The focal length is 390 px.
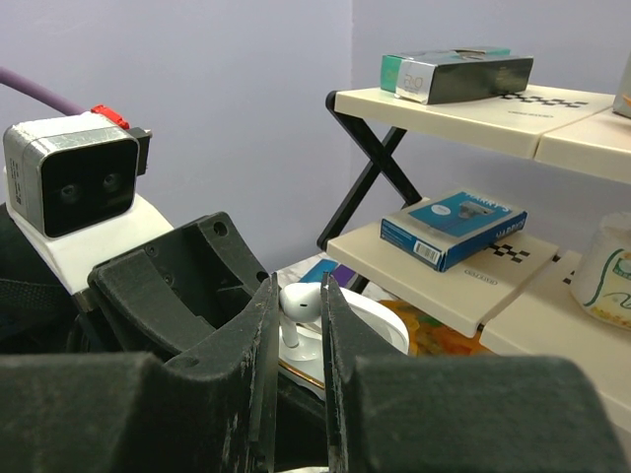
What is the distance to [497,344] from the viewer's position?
0.390 metres

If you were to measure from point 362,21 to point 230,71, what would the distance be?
30.8 centimetres

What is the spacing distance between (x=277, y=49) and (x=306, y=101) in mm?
120

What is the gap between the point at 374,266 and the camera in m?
0.497

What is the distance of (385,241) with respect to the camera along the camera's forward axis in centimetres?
55.3

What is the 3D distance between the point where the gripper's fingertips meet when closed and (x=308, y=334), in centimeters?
2.1

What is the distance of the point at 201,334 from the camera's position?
15.2 cm

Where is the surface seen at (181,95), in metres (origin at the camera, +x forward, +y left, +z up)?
(0.649, 0.230, 0.242)

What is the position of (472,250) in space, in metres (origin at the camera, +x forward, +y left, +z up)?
(0.517, -0.207, -0.016)

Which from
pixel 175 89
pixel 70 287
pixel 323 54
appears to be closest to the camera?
pixel 70 287

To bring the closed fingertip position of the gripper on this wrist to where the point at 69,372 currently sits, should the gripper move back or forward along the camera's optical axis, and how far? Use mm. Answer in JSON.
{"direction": "back", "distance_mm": 115}

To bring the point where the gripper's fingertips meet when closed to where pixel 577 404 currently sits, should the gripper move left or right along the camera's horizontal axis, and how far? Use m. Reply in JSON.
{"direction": "right", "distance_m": 0.027}

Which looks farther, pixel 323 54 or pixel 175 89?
pixel 323 54

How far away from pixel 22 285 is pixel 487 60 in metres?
0.460

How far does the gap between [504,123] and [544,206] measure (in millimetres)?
347

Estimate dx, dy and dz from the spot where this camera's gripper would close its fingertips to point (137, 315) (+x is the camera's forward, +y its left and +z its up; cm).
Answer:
(-0.7, 6.0, -0.9)

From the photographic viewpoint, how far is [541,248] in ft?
1.796

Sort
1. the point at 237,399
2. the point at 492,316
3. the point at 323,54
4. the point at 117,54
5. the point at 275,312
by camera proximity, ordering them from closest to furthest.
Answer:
the point at 237,399, the point at 275,312, the point at 492,316, the point at 117,54, the point at 323,54

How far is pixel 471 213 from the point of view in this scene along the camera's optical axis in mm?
571

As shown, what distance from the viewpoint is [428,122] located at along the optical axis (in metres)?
0.367

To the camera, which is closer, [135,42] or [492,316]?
[492,316]

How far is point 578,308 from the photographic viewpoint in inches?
17.05

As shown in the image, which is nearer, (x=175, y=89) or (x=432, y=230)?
(x=432, y=230)

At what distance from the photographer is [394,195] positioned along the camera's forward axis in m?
0.868

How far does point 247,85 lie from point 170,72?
0.470 feet

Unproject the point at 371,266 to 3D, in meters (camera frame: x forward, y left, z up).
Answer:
(0.498, -0.068, -0.036)

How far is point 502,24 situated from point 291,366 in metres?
0.654
